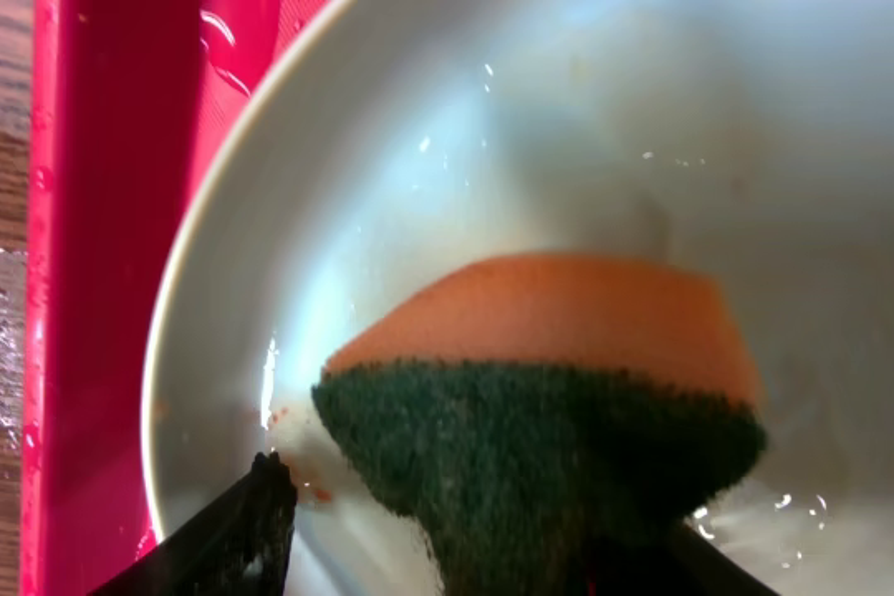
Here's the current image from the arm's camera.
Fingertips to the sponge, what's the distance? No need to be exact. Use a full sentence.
Distance from the claw tips to the sponge is estimated at 3 centimetres.
